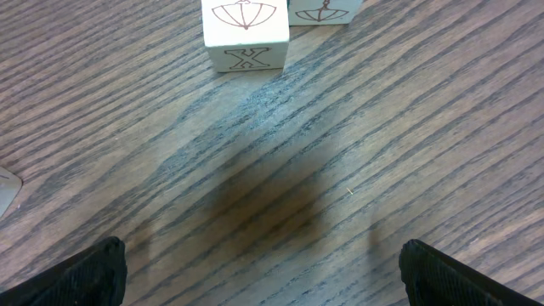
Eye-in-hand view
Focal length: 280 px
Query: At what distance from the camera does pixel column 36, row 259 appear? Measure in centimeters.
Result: 11.8 centimetres
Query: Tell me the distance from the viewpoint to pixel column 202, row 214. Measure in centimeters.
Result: 12.1 centimetres
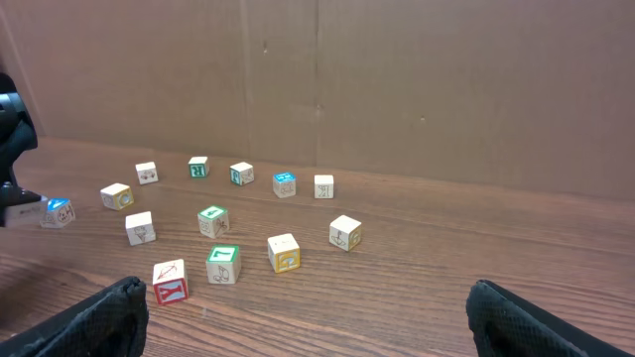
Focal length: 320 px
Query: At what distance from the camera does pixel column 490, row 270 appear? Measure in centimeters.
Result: 37.7 centimetres
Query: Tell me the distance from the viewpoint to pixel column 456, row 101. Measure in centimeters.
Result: 53.5 centimetres
